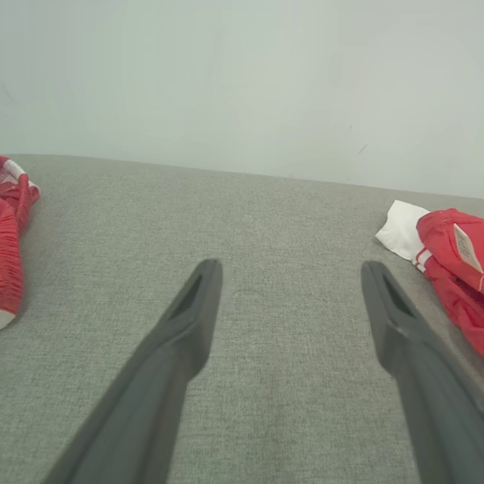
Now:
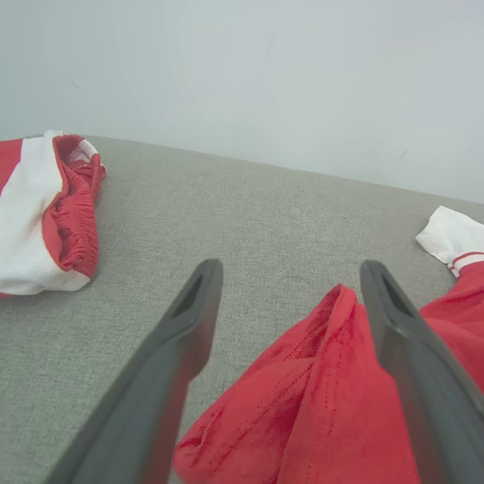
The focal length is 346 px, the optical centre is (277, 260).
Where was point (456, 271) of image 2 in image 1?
[421, 266]
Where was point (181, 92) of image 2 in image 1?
[126, 102]
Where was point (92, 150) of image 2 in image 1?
[18, 171]
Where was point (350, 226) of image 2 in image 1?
[306, 229]
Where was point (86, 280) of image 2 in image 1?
[10, 316]
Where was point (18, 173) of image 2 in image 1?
out of view
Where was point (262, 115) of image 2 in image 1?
[213, 120]
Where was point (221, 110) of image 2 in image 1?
[170, 118]
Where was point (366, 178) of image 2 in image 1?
[325, 177]
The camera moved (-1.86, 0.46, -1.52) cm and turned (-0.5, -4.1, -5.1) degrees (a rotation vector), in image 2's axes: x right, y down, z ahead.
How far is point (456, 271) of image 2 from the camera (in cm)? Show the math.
Same point in image 1: (421, 266)
Lens distortion: small
Without the rotation = (421, 266) rotated by (0.5, 4.1, 5.1) degrees = (450, 277)
Disparity in x = 450 - 456 = -6 px, too small to triangulate
Depth ≈ 29.7 cm
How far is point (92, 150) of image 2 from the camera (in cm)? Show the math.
Same point in image 1: (18, 171)
Lens distortion: too large to triangulate
Depth ≈ 30.6 cm
